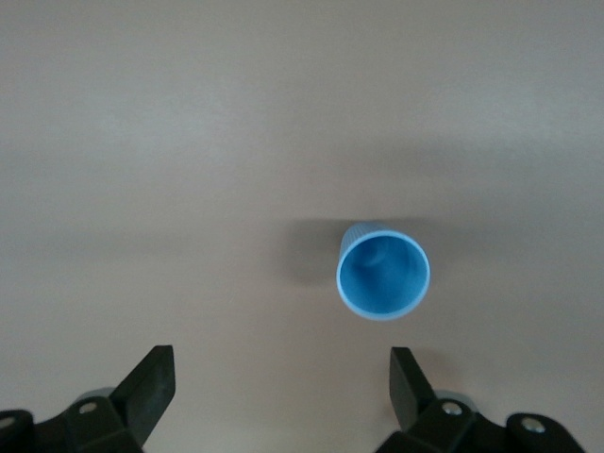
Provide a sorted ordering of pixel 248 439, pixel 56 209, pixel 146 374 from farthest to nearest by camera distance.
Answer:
pixel 248 439 → pixel 56 209 → pixel 146 374

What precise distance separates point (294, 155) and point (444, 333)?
283 mm

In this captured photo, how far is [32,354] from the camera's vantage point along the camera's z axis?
0.46 meters

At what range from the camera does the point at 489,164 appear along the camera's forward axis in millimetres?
398

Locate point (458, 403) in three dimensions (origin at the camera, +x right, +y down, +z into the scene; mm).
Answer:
(45, 51, 107)

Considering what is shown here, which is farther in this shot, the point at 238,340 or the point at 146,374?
the point at 238,340

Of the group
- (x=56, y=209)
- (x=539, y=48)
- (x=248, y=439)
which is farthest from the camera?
(x=248, y=439)

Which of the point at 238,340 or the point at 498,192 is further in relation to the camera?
the point at 238,340

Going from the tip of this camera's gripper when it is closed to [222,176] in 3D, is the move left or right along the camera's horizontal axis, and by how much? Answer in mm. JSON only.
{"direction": "left", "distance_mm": 81}

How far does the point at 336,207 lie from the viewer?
41.2cm

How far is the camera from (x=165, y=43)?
0.37 metres

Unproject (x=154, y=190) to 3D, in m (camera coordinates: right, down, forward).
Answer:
(-0.169, -0.045, 0.410)

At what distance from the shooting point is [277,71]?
37.8 centimetres

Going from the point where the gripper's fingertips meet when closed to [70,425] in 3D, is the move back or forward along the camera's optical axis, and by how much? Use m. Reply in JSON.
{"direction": "back", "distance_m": 0.067}

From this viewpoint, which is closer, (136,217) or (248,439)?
(136,217)

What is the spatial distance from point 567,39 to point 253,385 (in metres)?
0.53

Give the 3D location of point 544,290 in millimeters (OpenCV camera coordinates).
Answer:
(285, 71, 433)

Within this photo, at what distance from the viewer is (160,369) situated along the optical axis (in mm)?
136

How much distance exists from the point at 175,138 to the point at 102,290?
206 mm

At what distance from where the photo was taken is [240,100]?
0.39m

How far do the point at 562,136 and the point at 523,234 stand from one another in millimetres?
113

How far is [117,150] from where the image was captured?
399 mm

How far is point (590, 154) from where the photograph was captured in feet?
1.29

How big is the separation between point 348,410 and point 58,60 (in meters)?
0.53

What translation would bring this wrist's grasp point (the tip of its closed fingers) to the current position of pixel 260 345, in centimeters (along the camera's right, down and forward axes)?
(-4.6, 8.2, 29.2)

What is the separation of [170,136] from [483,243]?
0.37 metres

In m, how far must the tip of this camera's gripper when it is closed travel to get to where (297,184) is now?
0.27
